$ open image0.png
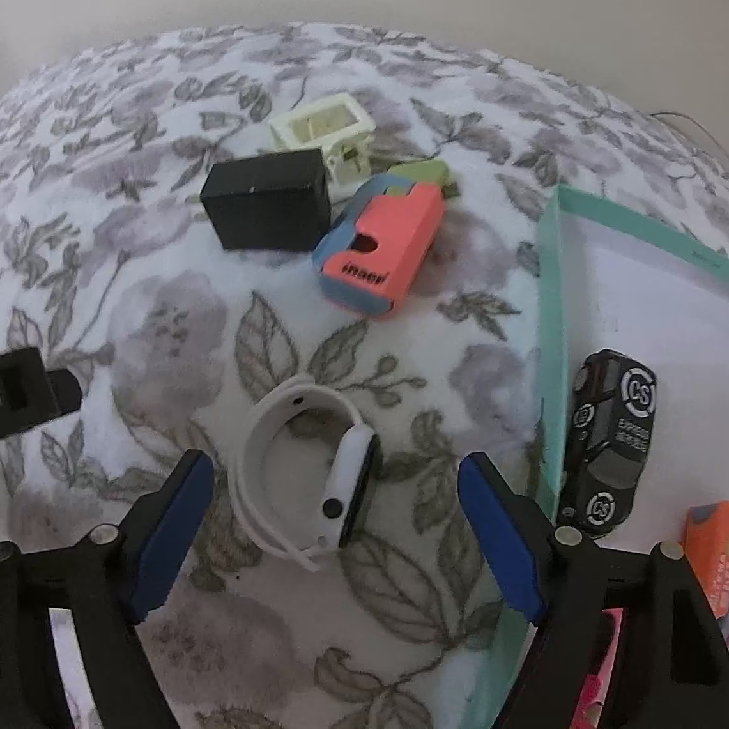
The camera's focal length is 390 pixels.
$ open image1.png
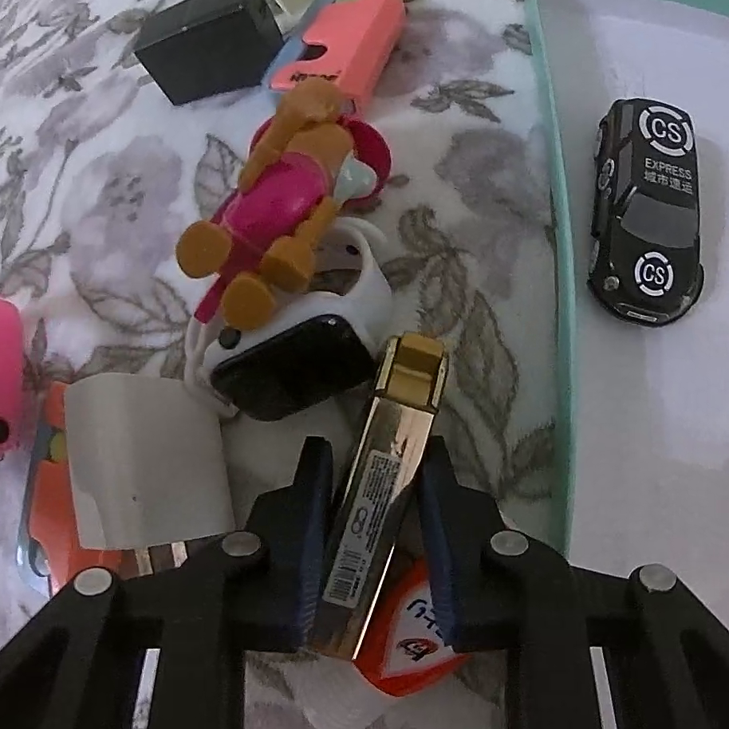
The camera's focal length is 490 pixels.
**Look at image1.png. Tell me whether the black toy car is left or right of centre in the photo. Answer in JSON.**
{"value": "right"}

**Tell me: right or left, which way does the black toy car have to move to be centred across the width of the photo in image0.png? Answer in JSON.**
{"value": "left"}

